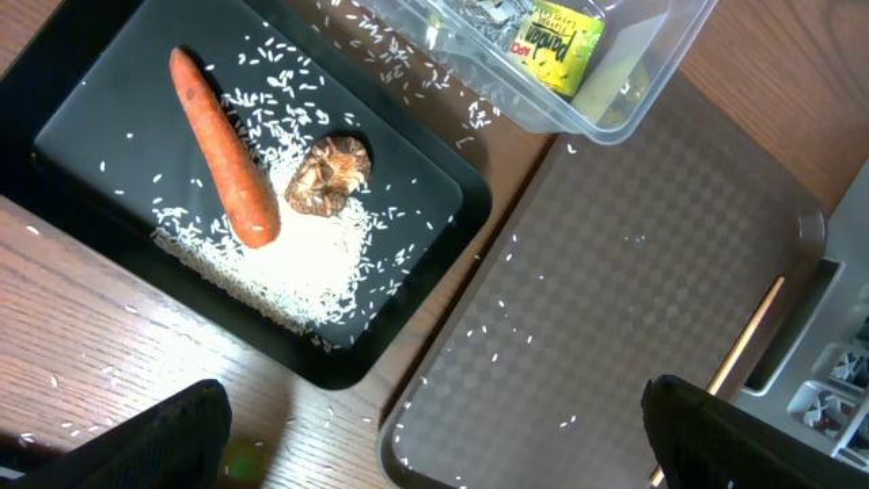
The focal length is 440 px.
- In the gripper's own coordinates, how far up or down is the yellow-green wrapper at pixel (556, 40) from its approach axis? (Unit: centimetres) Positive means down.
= -6.5
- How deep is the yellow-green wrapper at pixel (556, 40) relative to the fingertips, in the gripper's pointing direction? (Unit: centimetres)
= 28.9
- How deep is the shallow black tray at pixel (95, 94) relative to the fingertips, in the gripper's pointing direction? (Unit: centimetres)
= 22.3
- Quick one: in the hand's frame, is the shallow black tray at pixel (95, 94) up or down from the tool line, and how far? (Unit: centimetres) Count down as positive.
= -3.6
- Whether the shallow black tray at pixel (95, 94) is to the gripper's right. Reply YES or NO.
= NO.
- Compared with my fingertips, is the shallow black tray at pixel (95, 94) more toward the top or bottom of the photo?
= Top.
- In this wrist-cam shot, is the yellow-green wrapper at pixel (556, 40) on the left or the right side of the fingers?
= right
